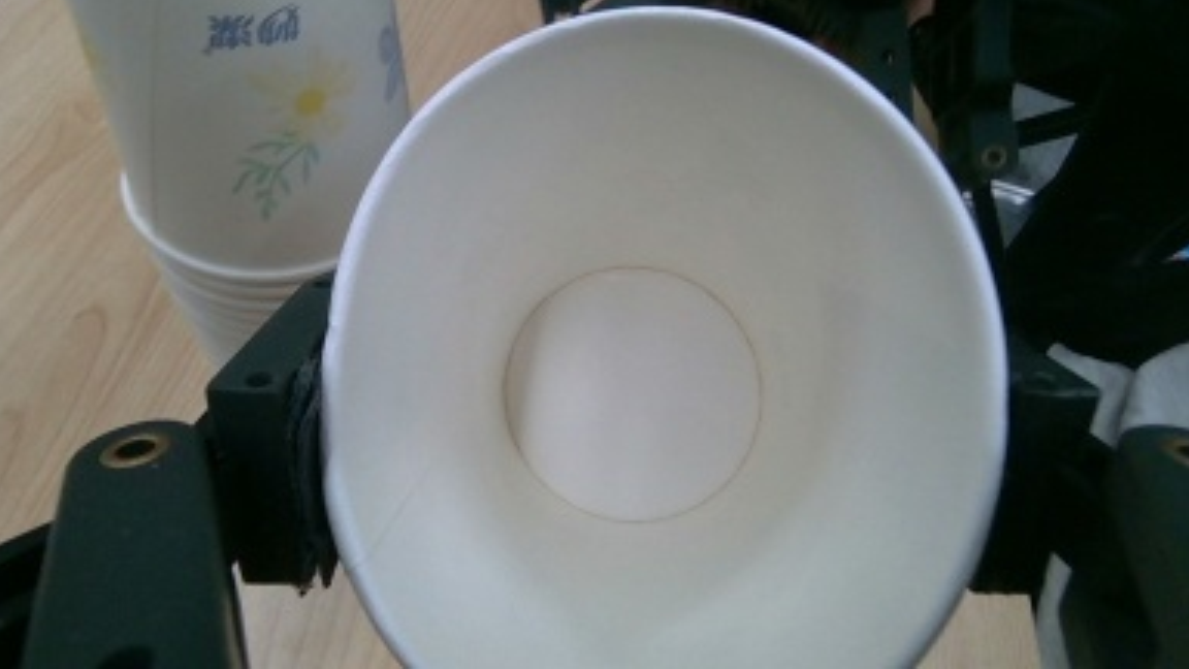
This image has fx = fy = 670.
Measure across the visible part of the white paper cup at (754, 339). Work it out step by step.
Physical size ≈ 7.0 cm
Edge pixels: (329, 339), (998, 339)
Size in pixels = 998 − 329 = 669 px
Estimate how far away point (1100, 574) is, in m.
0.06
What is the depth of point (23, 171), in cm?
27.2
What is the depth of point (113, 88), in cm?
12.2
